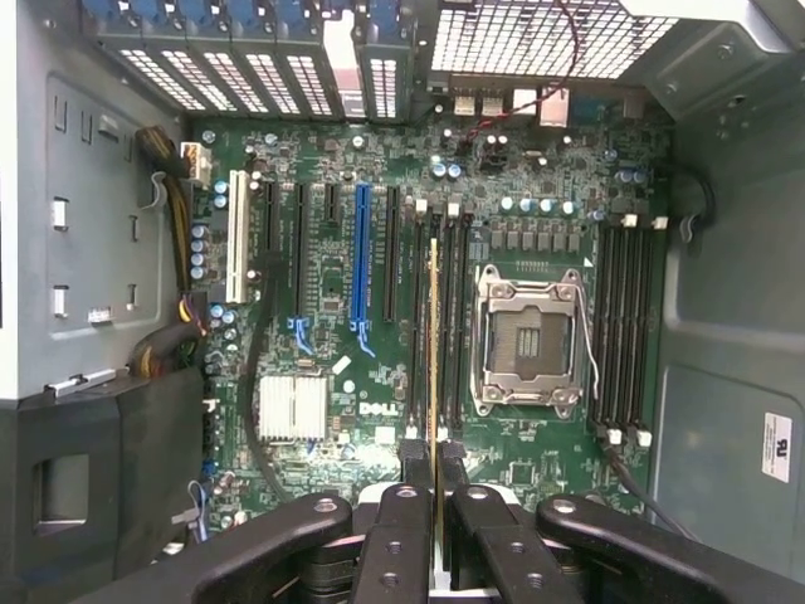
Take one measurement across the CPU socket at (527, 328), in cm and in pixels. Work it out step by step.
Real span ≈ 8.3 cm
Opposite edges: (525, 404), (529, 282)
Span in the image = √((529 − 525)² + (404 − 282)²) = 122 px
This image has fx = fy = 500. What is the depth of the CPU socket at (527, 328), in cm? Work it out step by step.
Distance = focal length × real span ÷ span in the image = 500 × 8.3 ÷ 122 = 34.0 cm
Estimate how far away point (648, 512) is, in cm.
34.1
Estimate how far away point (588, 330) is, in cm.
33.4
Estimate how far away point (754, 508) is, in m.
0.25
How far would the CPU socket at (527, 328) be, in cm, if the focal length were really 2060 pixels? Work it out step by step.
Distance = focal length × real span ÷ span in the image = 2060 × 8.3 ÷ 122 = 140.1 cm
